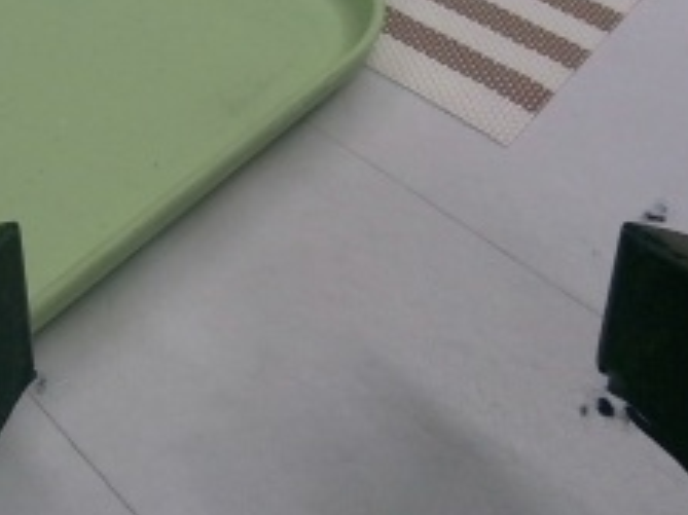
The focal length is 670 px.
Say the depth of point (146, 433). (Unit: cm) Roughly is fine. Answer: 13
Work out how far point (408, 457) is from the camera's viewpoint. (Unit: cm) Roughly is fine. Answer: 13
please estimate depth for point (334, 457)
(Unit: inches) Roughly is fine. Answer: 5
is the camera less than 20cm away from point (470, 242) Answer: yes
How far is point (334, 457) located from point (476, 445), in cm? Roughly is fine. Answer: 3
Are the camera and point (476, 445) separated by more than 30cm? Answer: no
